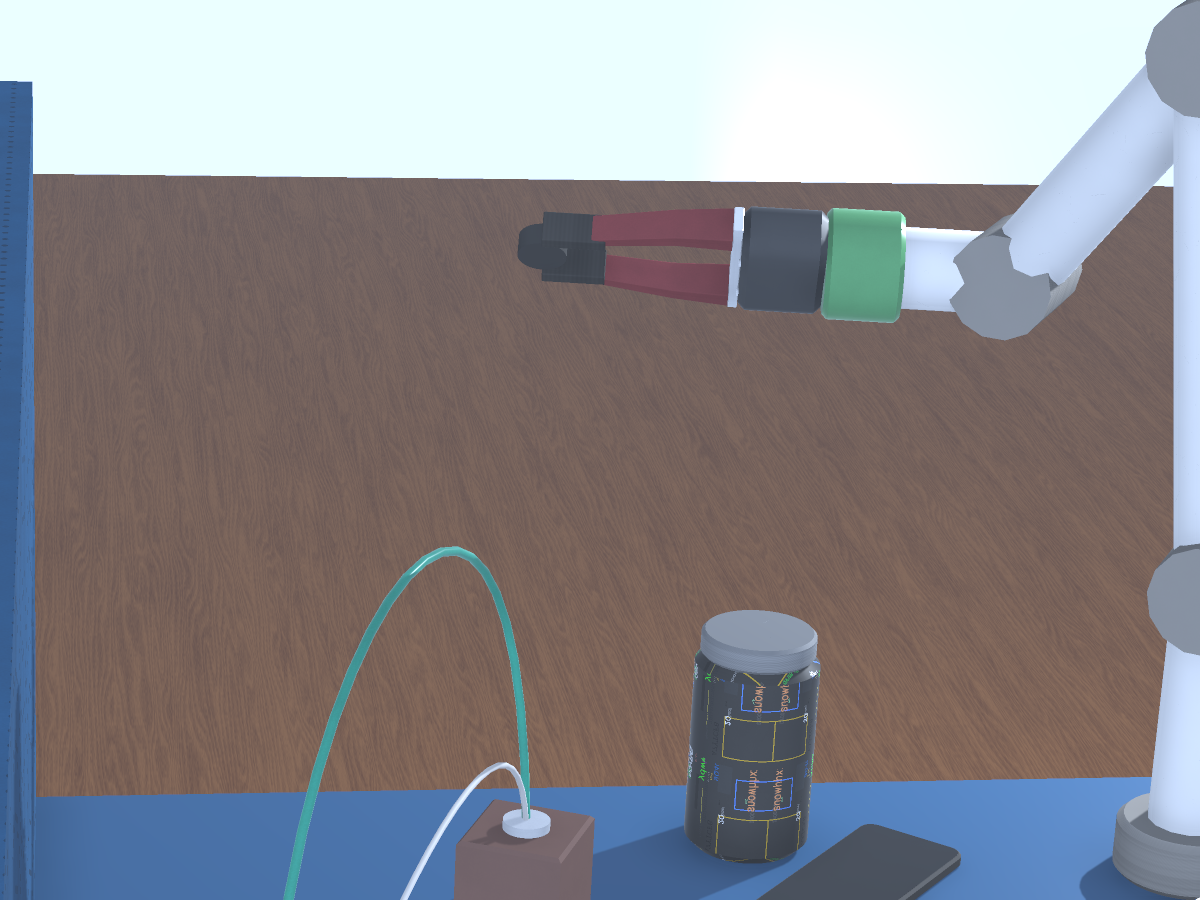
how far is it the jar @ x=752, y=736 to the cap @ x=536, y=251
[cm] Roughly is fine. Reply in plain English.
Approximately 33 cm.
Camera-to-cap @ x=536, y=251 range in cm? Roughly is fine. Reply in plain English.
I'd estimate 206 cm.
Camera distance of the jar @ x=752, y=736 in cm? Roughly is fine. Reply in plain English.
Its depth is about 196 cm.
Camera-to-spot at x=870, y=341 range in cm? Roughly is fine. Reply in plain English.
Close to 554 cm.
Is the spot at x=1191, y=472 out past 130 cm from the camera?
Yes
